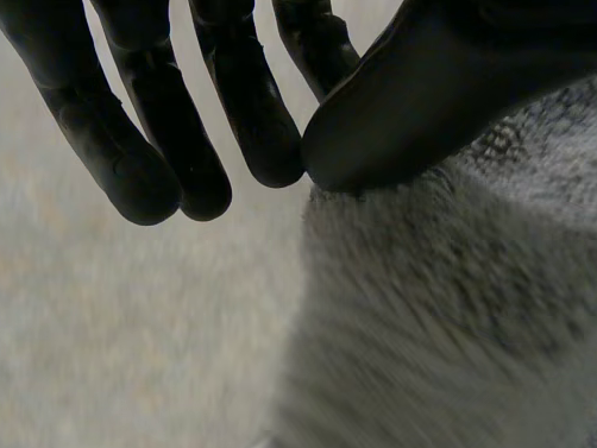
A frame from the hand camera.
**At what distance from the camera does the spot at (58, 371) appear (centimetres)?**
62.5 cm

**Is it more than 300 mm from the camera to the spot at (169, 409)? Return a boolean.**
true

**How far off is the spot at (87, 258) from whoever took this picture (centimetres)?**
64.5 cm

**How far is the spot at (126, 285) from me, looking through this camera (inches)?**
25.8 in

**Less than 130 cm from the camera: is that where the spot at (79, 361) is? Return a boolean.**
true

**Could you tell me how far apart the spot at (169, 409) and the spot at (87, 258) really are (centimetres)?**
24.5 cm

